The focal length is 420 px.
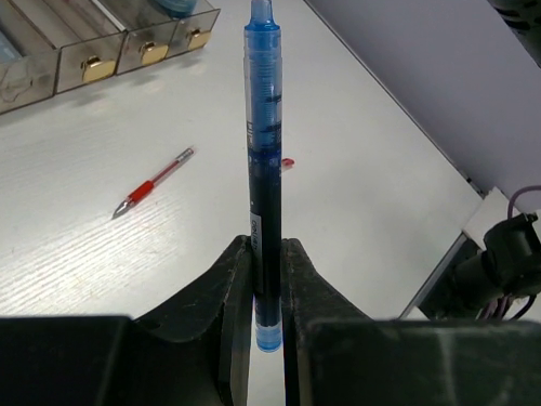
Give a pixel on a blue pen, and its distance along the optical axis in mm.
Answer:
(263,129), 111 mm

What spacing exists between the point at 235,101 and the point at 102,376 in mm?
569

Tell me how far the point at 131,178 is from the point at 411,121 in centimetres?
54.7

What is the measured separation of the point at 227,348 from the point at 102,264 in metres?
0.337

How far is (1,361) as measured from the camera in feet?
0.108

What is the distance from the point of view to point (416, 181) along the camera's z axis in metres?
0.687

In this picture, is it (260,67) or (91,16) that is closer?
(260,67)

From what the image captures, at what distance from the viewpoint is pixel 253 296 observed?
0.439ft

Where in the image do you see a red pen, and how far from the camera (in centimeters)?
(152, 186), 44.5 centimeters

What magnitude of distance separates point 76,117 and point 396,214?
0.440 metres

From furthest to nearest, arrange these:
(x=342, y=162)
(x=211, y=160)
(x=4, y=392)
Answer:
(x=342, y=162), (x=211, y=160), (x=4, y=392)

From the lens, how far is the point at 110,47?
1.496 feet

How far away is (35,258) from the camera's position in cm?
36.2

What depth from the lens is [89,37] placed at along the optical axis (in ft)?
1.677

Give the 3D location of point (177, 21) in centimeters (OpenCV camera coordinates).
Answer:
(-11.1, -21.9, 51.1)

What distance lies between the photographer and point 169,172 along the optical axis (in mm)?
469

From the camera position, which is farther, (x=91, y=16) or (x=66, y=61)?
(x=91, y=16)

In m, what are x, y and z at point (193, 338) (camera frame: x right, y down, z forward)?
(-0.011, 0.019, 0.061)

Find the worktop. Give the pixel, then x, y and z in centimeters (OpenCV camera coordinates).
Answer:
[65, 259], at (-17.8, 4.9, 37.3)

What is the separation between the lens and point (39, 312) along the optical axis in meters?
0.343

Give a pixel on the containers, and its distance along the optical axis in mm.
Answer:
(16, 89), 403 mm
